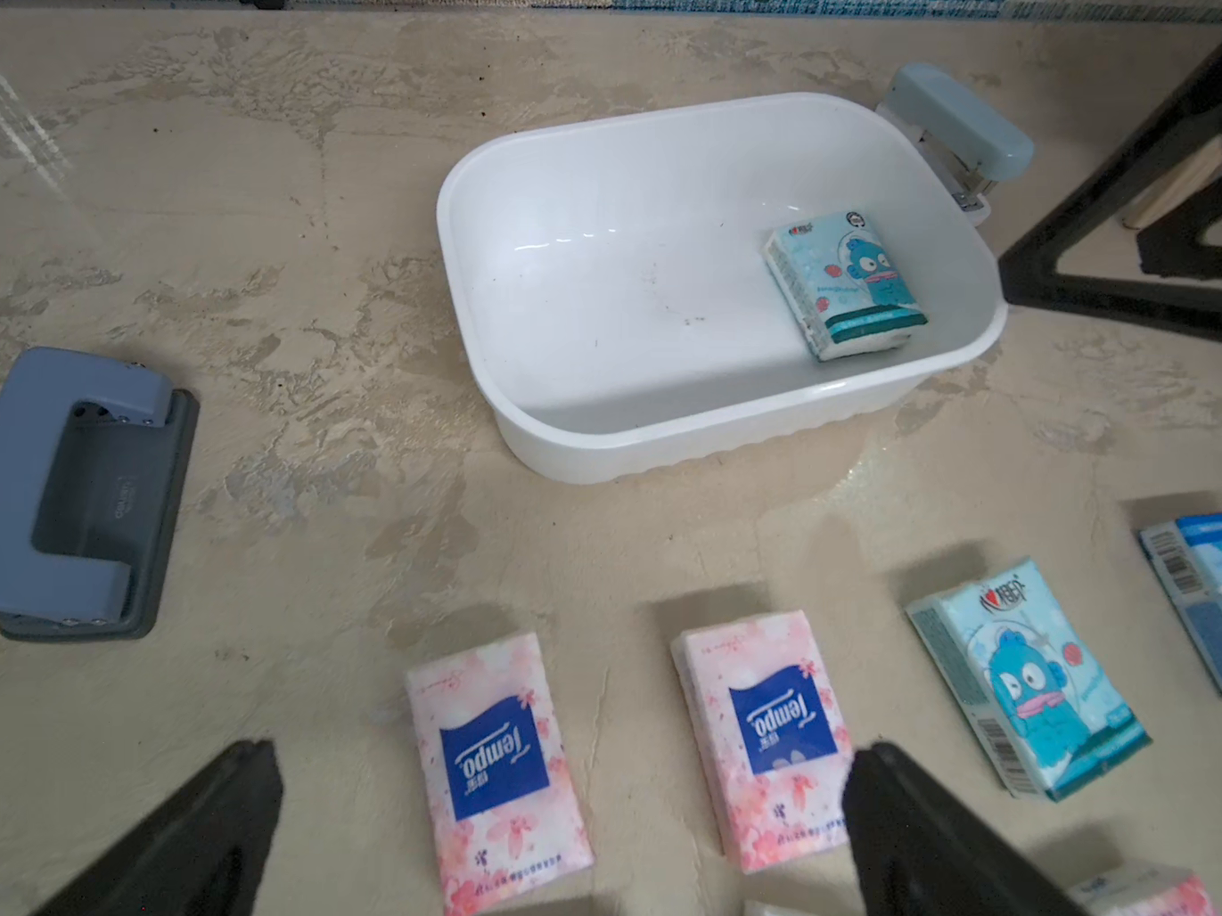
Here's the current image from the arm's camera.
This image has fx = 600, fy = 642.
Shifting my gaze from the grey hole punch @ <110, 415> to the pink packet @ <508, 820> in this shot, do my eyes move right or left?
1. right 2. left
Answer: 1
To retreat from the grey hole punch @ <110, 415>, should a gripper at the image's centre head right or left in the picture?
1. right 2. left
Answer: 1
